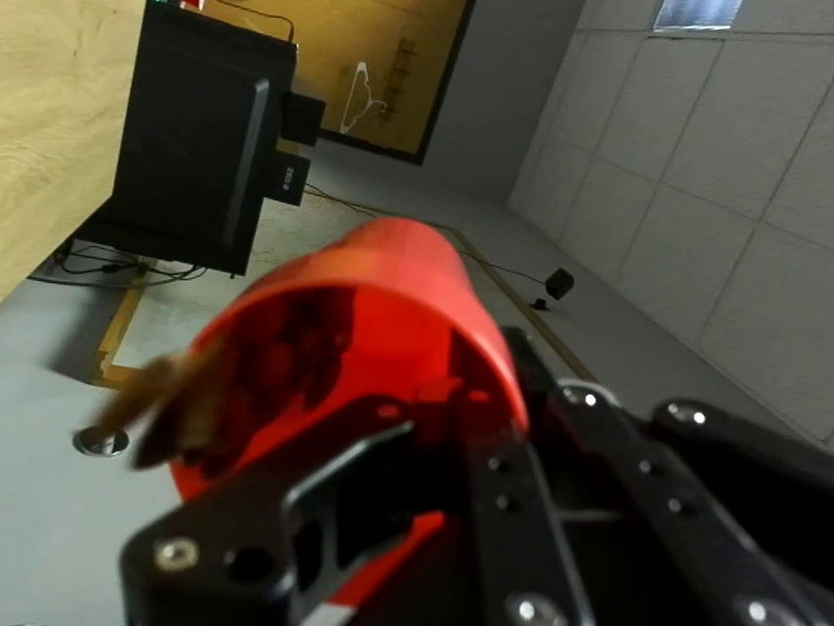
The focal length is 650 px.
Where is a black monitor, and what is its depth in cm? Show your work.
Location: (195, 137)
Endpoints: (164, 259), (235, 26)
Apparent span = sqrt((235 - 164)^2 + (259 - 26)^2) = 244 px
True span ≈ 34.2 cm
Depth = focal length * true span / apparent span = 650 * 34.2 / 244 = 91.1 cm
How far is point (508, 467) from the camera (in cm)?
9.7
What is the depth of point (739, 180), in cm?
188.0
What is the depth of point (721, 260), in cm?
189.4
